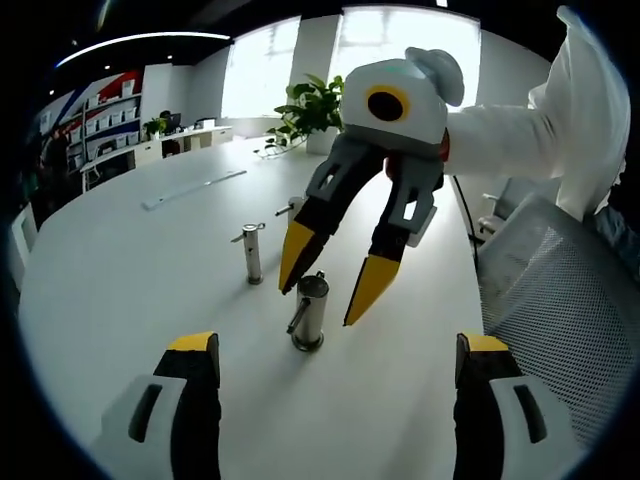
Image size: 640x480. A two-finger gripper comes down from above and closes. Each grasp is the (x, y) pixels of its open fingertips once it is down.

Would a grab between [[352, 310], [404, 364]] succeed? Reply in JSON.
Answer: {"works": false, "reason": "misses"}

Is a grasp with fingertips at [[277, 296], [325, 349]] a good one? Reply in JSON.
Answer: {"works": true}

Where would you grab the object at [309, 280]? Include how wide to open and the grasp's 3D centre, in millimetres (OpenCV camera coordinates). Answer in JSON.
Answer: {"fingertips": [[284, 308], [334, 327]], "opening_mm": 38, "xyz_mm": [-17, 51, 141]}

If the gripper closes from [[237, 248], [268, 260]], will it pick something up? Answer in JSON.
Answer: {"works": true}

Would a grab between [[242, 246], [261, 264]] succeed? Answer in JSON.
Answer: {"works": true}

